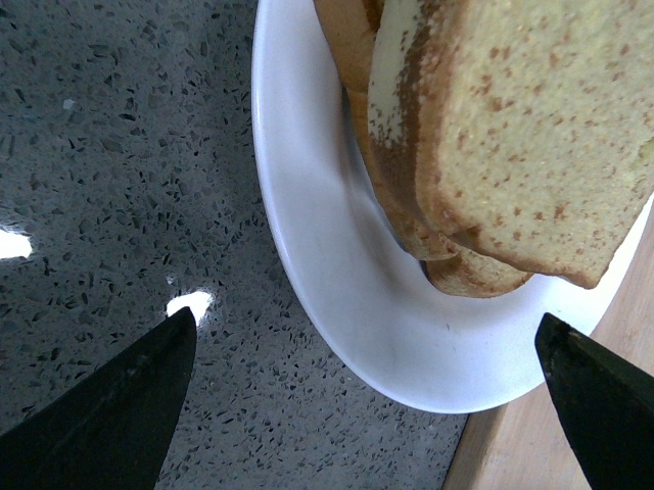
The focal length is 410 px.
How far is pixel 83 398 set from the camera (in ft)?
0.227

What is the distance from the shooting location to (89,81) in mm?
95

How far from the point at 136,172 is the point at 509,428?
0.629 feet

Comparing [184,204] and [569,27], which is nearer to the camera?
[569,27]

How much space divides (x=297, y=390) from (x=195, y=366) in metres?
0.038

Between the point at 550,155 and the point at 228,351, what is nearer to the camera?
the point at 550,155

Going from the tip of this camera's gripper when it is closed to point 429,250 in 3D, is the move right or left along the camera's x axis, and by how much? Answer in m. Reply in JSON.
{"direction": "right", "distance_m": 0.026}

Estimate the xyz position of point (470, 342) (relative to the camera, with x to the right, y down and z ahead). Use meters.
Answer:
(0.054, 0.034, 0.151)

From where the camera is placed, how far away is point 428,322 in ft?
0.462

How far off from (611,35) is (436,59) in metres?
0.047

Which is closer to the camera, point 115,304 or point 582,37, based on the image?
point 582,37

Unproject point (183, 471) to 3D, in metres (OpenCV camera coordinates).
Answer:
(-0.043, 0.066, 0.122)

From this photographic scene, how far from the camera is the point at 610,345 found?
227mm

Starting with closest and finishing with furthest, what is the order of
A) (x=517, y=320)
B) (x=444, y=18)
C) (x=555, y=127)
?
(x=444, y=18) < (x=555, y=127) < (x=517, y=320)

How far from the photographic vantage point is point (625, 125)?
106 millimetres

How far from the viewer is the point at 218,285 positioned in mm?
119

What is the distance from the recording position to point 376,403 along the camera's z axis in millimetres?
161

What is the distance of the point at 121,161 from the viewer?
10.1 centimetres

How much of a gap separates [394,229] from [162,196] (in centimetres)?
7.3

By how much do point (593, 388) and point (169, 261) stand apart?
104 millimetres

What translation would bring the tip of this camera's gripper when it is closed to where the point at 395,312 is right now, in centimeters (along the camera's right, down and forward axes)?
(1.3, -0.2, 2.7)

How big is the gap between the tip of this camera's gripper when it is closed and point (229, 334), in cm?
4.4

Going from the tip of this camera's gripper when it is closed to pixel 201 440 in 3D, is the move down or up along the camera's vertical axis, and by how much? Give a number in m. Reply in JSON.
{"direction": "down", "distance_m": 0.037}

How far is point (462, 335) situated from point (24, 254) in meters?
0.136

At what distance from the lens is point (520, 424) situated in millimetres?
195

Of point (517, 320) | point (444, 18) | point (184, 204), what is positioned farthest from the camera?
point (517, 320)

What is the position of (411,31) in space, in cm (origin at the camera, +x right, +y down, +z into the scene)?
(1.5, -3.8, 7.0)
